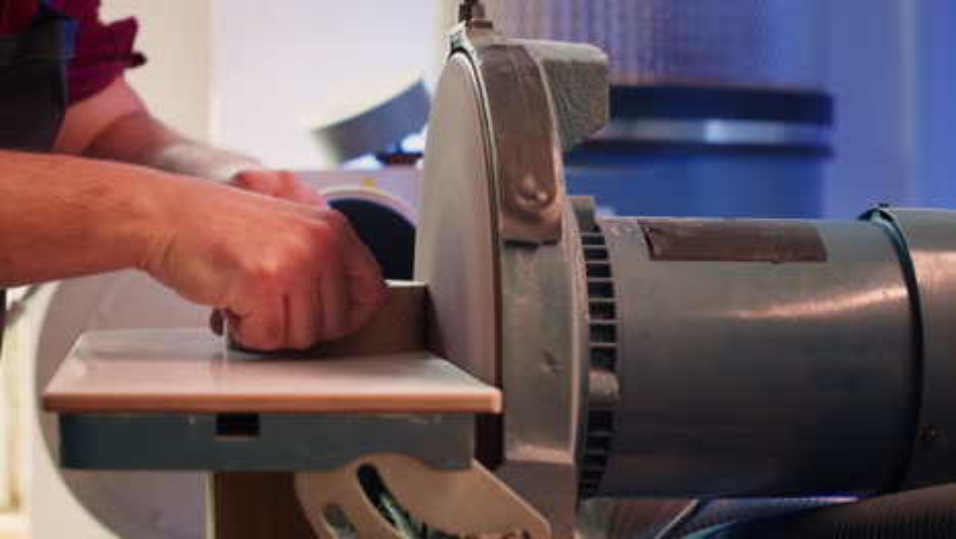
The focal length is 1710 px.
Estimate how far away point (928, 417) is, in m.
1.04
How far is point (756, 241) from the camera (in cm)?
108.1
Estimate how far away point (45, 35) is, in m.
1.43
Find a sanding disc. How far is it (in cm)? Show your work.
Pixel: (460, 229)
Edge pixels: (452, 58), (464, 368)
Size in the image = √((464 - 452)² + (368 - 58)²) = 310 px
True size ≈ 19.0 cm
Distance = focal length · true size / size in the image = 1710 · 19.0 / 310 = 104.8 cm
